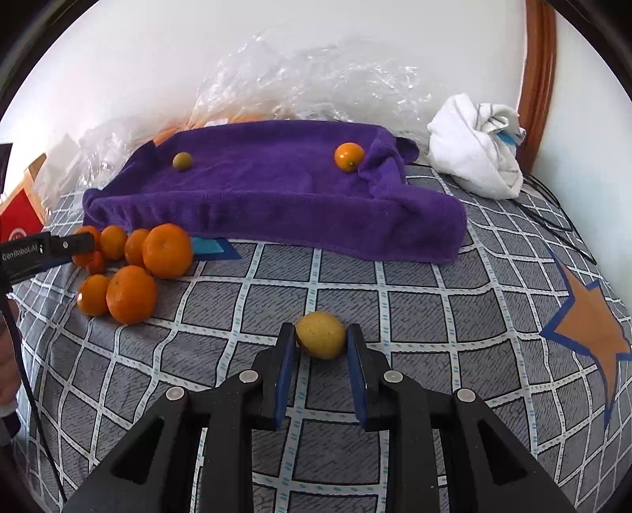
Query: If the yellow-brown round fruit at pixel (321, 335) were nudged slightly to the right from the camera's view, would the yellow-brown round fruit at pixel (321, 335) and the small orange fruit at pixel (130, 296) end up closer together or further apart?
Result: further apart
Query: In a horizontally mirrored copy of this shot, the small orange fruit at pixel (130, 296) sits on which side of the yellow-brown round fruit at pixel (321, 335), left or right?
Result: right
